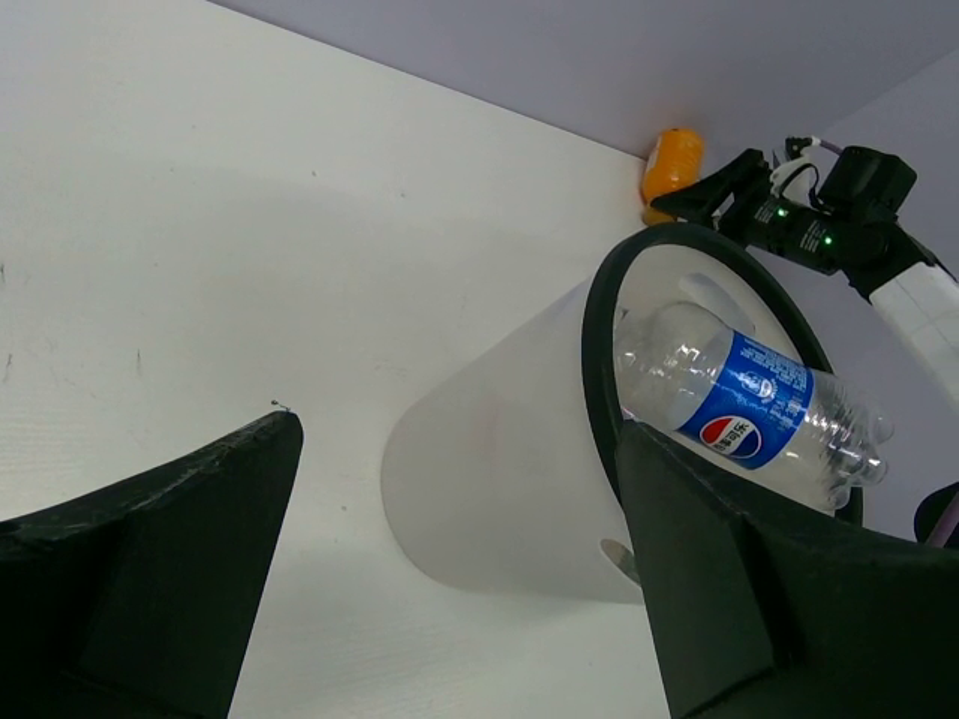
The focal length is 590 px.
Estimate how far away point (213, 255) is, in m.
0.410
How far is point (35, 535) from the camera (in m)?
0.071
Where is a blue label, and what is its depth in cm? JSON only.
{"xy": [754, 408], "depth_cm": 25.8}
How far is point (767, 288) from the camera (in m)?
0.335
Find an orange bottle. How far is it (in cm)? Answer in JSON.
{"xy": [675, 164], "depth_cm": 70.6}
